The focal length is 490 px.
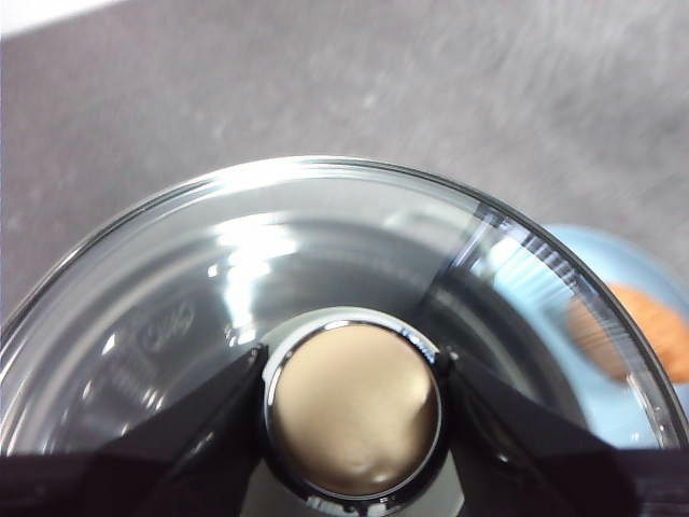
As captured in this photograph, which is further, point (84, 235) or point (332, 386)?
point (84, 235)

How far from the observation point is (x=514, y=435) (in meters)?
0.082

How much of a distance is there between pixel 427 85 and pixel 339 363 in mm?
477

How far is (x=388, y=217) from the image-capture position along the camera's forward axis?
19.8cm

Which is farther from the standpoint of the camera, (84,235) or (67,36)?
(67,36)

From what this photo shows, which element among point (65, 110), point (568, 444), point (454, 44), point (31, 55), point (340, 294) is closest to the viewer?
point (568, 444)

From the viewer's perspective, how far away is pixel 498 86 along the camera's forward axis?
0.537 metres

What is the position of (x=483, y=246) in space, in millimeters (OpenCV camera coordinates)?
(51, -5, 192)

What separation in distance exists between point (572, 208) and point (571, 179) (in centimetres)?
3.6

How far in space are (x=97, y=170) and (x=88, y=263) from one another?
0.295 metres

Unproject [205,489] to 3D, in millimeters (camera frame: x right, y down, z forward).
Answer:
(-26, 40, 85)

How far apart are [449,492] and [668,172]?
0.488 metres

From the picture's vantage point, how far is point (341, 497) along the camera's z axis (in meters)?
0.096

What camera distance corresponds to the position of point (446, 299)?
0.194 meters

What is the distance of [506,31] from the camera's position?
59.2cm

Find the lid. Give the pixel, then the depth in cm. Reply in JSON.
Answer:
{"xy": [215, 269], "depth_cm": 18.7}

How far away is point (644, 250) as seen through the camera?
0.440 metres

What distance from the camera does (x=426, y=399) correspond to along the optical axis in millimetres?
105
